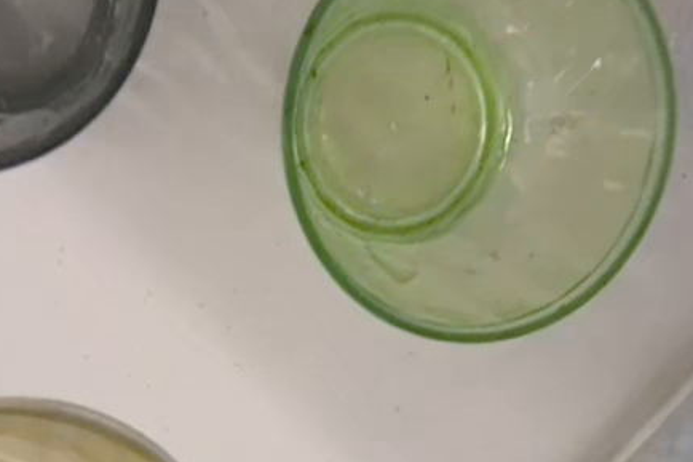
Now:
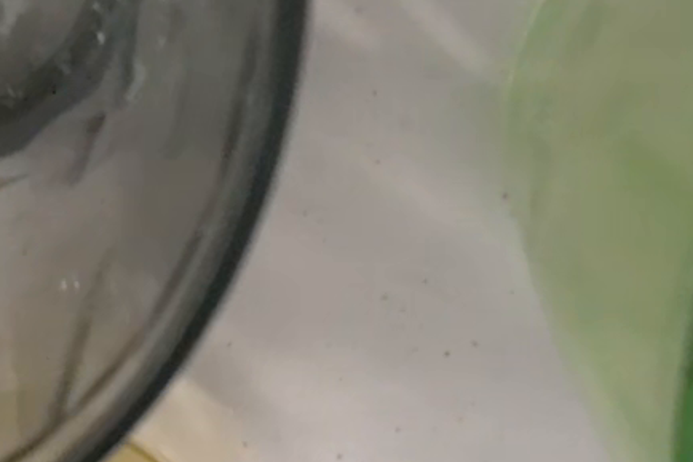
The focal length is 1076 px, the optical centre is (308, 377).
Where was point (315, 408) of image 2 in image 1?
[187, 270]
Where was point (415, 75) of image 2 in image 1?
[244, 93]
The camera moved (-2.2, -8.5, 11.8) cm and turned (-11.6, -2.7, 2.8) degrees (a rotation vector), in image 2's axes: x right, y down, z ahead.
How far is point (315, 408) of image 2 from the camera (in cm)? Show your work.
Match in image 1: (187, 270)
Lens distortion: small
Without the rotation = (187, 270) rotated by (11.6, 2.7, -2.8) degrees = (224, 48)
Disparity in y = 48 - 408 = -360 px
Pixels from centre = 48 - 377 = -329 px
Depth = (focal length * move down - pixels from centre * move ahead) / disparity = (1076 * (-8.5) - (-329) * 11.8) / (-360) = (-9146 - (-3882.2)) / (-360) = -5263.8 / (-360) = 14.6 cm
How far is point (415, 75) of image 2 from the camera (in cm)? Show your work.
Match in image 1: (244, 93)
Lens distortion: small, but non-square pixels can throw off triangulation
Depth by eye ~ 13.5 cm
